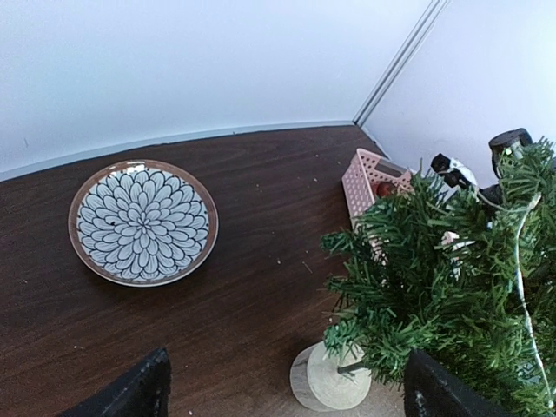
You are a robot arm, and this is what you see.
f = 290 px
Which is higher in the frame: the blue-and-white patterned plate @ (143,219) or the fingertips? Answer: the blue-and-white patterned plate @ (143,219)
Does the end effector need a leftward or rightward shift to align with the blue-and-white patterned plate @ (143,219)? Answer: left
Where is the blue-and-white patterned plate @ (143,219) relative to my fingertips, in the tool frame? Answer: 0.204 meters left, then 0.072 meters down, then 0.280 meters forward
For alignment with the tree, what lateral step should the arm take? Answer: 0.084 meters right
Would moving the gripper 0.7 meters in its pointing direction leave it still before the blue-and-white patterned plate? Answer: nope
